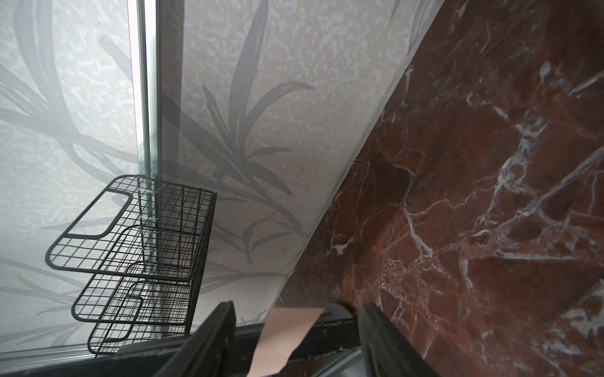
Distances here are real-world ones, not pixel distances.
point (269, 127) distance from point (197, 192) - 8 inches
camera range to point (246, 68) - 14 inches
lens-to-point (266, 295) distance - 32 inches
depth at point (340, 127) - 18 inches
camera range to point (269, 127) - 16 inches
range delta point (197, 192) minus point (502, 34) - 8 inches
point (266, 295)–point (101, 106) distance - 28 inches
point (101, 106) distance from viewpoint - 13 inches
